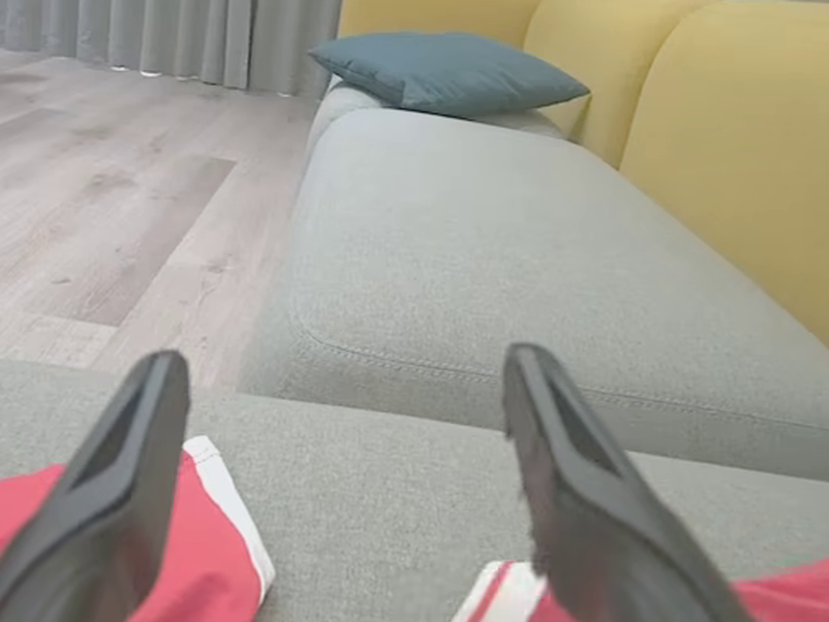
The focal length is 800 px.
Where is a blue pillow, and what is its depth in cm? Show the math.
Location: (453, 74)
Opposite edges: (329, 71), (573, 78)
Apparent size = √((573 − 329)² + (78 − 71)²) = 244 px
Real size ≈ 54.8 cm
Distance from the camera = focal length × real size ÷ apparent size = 800 × 54.8 ÷ 244 = 179.7 cm
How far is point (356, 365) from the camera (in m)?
0.63
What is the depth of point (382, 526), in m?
0.36
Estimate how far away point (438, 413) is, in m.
0.63
